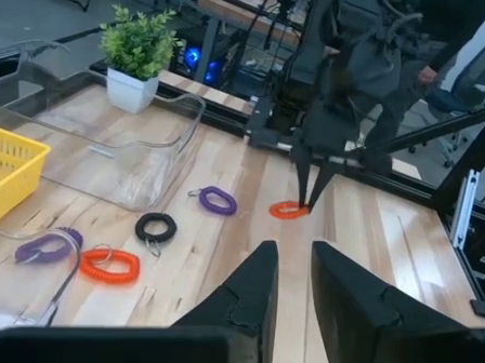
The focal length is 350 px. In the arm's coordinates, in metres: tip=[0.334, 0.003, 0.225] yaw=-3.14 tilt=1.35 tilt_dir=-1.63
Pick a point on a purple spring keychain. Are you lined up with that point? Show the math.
Purple spring keychain: at (226, 211)
Where the gripper would land if lowered straight down: below the image
Error right in the image ≈ -0.004 m
Error up in the image ≈ 0.330 m
Image right, in the arm's axes = (cos(yaw), sin(yaw)) = (cos(-3.14), sin(-3.14)) = (-1.000, -0.002)
Image up, in the arm's axes = (-sin(yaw), cos(yaw)) = (0.002, -1.000)
Move = error right × image right + error up × image up = -0.004 × (-1.000, -0.002) + 0.330 × (0.002, -1.000) = (0.005, -0.330) m
Target = tip + move = (0.334, 0.003) + (0.005, -0.330) = (0.339, -0.327) m
Length of the move = √(0.005² + (-0.330)²) = 0.330 m
Lined up (within 0.02 m)? 0.330 ≥ 0.02, so no
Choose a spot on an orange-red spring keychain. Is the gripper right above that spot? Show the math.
Orange-red spring keychain: at (96, 255)
Where the gripper would land if lowered straight down: below the image
Error right in the image ≈ -0.135 m
Error up in the image ≈ 0.201 m
Image right, in the arm's axes = (cos(yaw), sin(yaw)) = (cos(-3.14), sin(-3.14)) = (-1.000, -0.002)
Image up, in the arm's axes = (-sin(yaw), cos(yaw)) = (0.002, -1.000)
Move = error right × image right + error up × image up = -0.135 × (-1.000, -0.002) + 0.201 × (0.002, -1.000) = (0.135, -0.201) m
Target = tip + move = (0.334, 0.003) + (0.135, -0.201) = (0.469, -0.198) m
Length of the move = √(0.135² + (-0.201)²) = 0.242 m
Lined up (within 0.02 m)? 0.242 ≥ 0.02, so no
